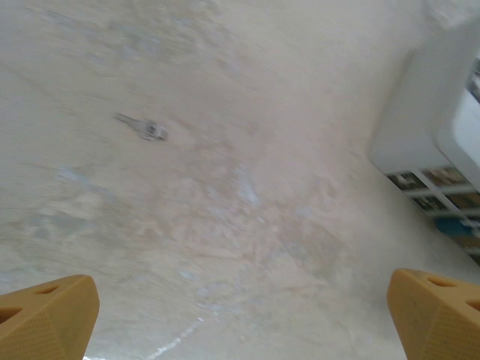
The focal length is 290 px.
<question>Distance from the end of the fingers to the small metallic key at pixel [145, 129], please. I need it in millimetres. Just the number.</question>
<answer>146</answer>
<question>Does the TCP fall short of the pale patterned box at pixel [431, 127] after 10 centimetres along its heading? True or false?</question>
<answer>true</answer>
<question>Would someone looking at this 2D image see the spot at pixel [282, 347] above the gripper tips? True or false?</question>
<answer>false</answer>
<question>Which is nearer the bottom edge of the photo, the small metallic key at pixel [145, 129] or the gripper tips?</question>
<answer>the gripper tips</answer>
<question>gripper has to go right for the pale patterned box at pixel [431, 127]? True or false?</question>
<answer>true</answer>
